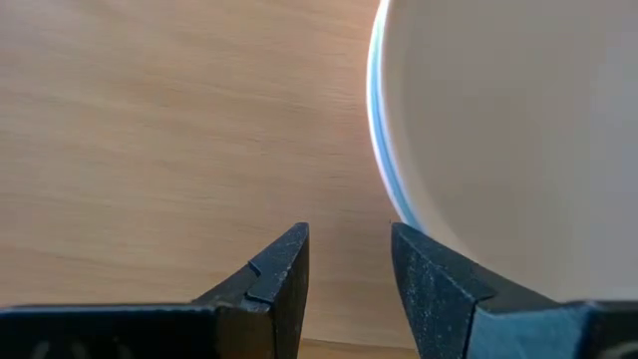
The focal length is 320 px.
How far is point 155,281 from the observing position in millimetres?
127

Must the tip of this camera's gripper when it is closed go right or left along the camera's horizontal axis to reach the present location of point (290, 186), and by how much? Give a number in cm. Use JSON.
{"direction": "left", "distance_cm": 2.4}

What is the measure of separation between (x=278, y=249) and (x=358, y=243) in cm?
5.4

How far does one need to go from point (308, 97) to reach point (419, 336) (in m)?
0.093

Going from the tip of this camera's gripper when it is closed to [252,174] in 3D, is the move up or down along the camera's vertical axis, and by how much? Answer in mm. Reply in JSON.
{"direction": "up", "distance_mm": 21}

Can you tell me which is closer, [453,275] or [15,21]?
[453,275]

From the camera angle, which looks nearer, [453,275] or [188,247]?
[453,275]

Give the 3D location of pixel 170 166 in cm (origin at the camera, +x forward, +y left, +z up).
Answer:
(12.9, 6.2, 0.6)

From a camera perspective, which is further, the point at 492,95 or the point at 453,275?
the point at 492,95

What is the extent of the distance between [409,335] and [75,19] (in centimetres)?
18.7

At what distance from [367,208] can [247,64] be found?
7.6 centimetres

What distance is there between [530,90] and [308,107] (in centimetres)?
9.3

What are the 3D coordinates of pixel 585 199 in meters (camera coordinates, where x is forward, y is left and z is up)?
(0.132, -0.107, -0.008)

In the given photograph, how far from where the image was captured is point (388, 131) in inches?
4.98

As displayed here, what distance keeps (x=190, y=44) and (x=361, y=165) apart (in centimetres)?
8.5

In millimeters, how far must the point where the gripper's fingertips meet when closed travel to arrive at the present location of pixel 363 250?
22

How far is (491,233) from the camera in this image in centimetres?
12.8

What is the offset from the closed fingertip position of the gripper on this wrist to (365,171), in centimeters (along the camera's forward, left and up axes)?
(2.1, -0.6, 2.2)

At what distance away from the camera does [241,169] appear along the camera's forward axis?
0.129m

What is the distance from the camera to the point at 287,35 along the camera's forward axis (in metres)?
0.132

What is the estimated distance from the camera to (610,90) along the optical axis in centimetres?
13.5

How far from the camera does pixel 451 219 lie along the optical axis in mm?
126

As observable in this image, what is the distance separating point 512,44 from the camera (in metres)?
0.133

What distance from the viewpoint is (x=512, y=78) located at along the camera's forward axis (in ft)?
0.436

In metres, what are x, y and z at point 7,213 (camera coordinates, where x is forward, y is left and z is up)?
(0.127, 0.126, -0.013)
